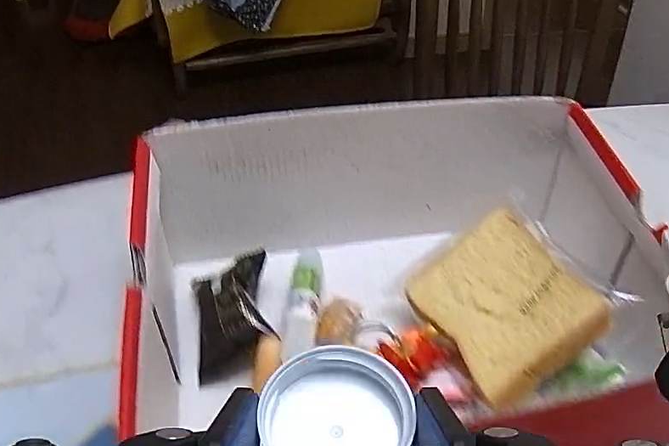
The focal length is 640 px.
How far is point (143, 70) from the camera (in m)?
2.123
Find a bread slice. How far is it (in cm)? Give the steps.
Location: (519, 316)
Edges: (457, 345), (560, 263)
Span in pixels = sqrt((560 - 457)^2 + (345 - 263)^2) = 132 px
Actual span: about 7.0 cm
Distance from the camera = focal length * actual span / span in pixels = 640 * 7.0 / 132 = 33.9 cm
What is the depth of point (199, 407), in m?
0.355
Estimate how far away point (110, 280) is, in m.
0.427
